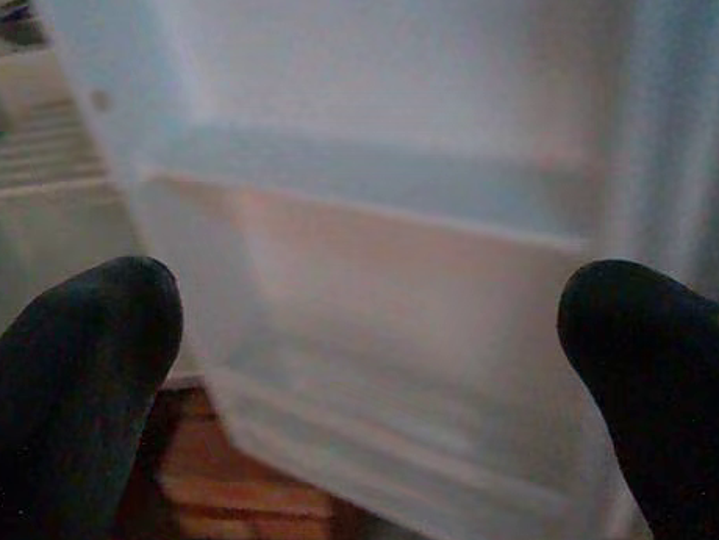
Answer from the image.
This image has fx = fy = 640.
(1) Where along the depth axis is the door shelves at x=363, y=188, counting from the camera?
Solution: It's roughly 38.0 centimeters from the lens.
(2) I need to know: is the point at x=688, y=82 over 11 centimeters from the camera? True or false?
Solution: True
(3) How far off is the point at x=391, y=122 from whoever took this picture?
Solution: Roughly 37.6 centimeters.
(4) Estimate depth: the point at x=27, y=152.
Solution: 79.5 centimeters or so.
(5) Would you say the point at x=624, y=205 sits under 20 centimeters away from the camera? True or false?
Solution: False
